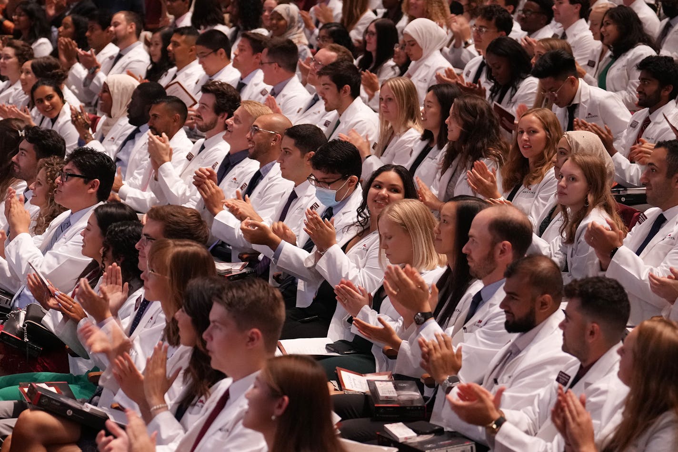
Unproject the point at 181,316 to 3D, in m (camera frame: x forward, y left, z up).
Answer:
(7.37, 0.67, -0.38)

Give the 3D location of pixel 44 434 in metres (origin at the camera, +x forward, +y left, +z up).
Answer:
(7.41, 1.25, -0.88)

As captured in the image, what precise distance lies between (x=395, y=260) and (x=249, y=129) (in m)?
4.65

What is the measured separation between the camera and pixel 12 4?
85.1ft

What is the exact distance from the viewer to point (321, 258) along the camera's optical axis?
10359 mm

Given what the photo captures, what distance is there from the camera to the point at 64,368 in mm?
10141

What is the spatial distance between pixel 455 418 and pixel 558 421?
130 cm

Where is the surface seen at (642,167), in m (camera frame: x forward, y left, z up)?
(12.71, -2.21, 0.43)

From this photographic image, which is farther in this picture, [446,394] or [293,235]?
[293,235]

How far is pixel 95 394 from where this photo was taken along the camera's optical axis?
339 inches

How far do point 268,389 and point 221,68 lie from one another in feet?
45.9

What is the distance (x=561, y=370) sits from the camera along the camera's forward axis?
705cm

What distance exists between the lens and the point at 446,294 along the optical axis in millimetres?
8930

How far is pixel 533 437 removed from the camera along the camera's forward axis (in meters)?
6.53

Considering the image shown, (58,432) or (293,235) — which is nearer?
(58,432)

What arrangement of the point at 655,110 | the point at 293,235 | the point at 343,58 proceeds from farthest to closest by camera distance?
the point at 343,58
the point at 655,110
the point at 293,235

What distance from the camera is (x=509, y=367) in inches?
290

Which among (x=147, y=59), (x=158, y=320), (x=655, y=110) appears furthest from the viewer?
(x=147, y=59)

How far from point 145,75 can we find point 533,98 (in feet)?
25.3

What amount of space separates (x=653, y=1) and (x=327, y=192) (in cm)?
875

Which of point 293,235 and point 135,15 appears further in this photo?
point 135,15

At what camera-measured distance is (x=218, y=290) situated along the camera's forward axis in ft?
22.4

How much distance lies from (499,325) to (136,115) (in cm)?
922
